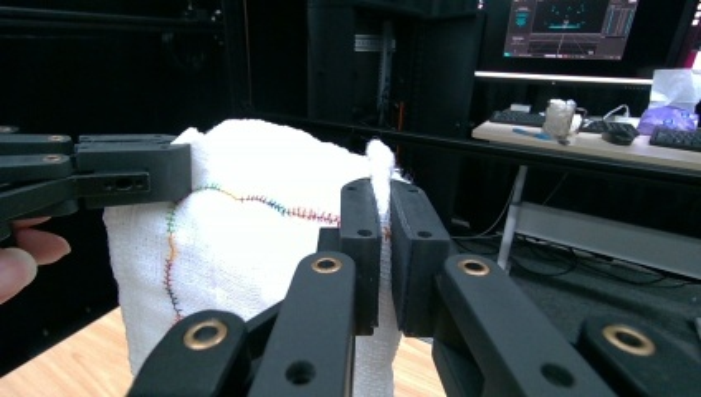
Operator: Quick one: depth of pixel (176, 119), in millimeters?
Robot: I'd say 1231 mm.
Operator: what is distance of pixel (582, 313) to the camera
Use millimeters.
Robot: About 1423 mm from the camera.
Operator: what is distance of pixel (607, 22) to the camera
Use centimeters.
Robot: Estimated at 116.1 cm.
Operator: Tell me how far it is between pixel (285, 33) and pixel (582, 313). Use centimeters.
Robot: It's about 159.1 cm.
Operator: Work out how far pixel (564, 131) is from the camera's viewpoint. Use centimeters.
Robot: The camera is 101.9 cm from pixel (564, 131).
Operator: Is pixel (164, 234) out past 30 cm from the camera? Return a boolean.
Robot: false
